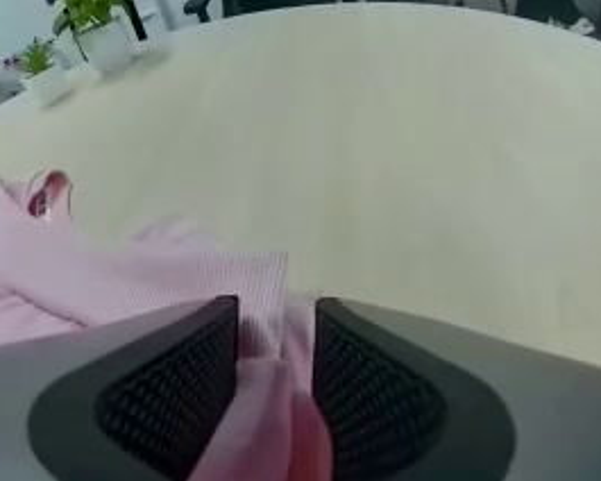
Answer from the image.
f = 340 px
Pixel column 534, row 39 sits 0.251 m from the camera.
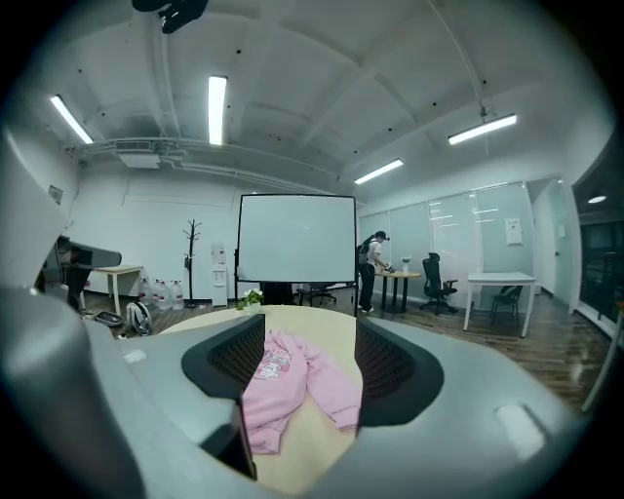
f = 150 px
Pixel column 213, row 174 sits 2.869 m from the camera.
